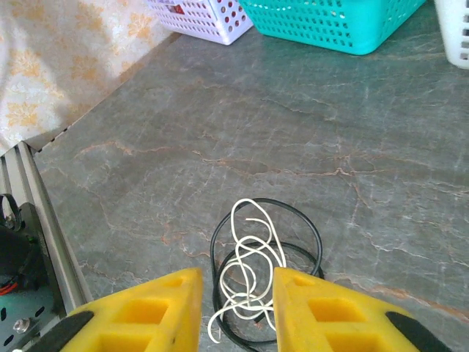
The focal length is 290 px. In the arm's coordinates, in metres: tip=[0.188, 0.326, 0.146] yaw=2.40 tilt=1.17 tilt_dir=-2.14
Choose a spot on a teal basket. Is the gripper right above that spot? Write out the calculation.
Teal basket: pixel (347, 26)
Where the gripper would land: (312, 343)
Offset right in the picture ≈ 0.093 m
Offset up in the picture ≈ 0.275 m
Picture right, in the arm's axes = (cos(yaw), sin(yaw)) = (cos(2.40), sin(2.40)) = (-0.737, 0.675)
Picture up, in the arm's axes = (-sin(yaw), cos(yaw)) = (-0.675, -0.737)
Move = offset right * picture right + offset up * picture up = 0.093 * (-0.737, 0.675) + 0.275 * (-0.675, -0.737) = (-0.254, -0.140) m
Target = tip + move = (0.188, 0.326) + (-0.254, -0.140) = (-0.066, 0.186) m
Length of the move = sqrt((-0.254)^2 + (-0.140)^2) = 0.290 m
Lined up (within 0.02 m)? 0.290 >= 0.02, so no
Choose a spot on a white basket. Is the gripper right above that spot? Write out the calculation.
White basket: pixel (218, 21)
Where the gripper would land: (312, 343)
Offset right in the picture ≈ -0.060 m
Offset up in the picture ≈ 0.417 m
Picture right, in the arm's axes = (cos(yaw), sin(yaw)) = (cos(2.40), sin(2.40)) = (-0.737, 0.675)
Picture up, in the arm's axes = (-sin(yaw), cos(yaw)) = (-0.675, -0.737)
Move = offset right * picture right + offset up * picture up = -0.060 * (-0.737, 0.675) + 0.417 * (-0.675, -0.737) = (-0.237, -0.348) m
Target = tip + move = (0.188, 0.326) + (-0.237, -0.348) = (-0.049, -0.022) m
Length of the move = sqrt((-0.237)^2 + (-0.348)^2) = 0.421 m
Lined up (within 0.02 m)? 0.421 >= 0.02, so no
